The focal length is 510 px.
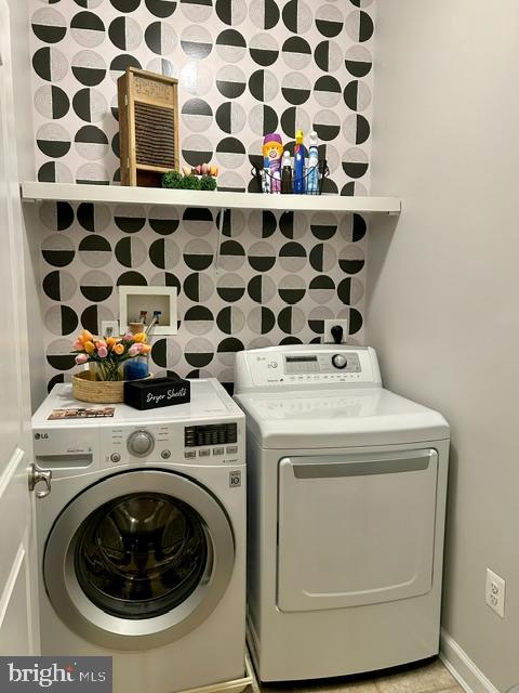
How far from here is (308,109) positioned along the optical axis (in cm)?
234

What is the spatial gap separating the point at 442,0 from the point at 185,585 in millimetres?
2248

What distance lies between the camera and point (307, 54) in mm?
2316

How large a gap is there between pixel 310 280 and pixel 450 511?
1.17 m

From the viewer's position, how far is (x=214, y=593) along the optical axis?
170cm

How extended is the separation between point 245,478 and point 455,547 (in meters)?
0.80

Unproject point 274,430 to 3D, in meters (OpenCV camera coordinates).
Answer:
(0.05, 0.27, 1.66)

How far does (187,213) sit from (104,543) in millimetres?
1367

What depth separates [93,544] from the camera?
1.73 m

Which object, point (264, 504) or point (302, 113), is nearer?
point (264, 504)

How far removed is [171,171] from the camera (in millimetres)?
1969

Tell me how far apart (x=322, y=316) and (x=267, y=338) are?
0.96 feet

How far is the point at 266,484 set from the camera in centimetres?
166

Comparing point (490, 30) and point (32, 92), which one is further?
point (32, 92)

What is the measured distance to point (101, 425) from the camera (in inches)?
61.9

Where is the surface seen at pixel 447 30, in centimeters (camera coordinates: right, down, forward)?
(66, -111, 182)

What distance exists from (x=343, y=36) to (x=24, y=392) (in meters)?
2.12

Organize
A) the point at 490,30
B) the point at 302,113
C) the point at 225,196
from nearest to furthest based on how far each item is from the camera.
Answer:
the point at 490,30 < the point at 225,196 < the point at 302,113

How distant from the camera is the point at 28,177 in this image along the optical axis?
1.96 meters

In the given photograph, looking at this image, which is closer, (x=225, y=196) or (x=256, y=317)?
(x=225, y=196)

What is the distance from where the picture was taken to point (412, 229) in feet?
6.77

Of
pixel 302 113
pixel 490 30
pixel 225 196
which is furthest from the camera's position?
pixel 302 113

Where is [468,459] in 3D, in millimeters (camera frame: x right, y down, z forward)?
(713, 385, 1749)
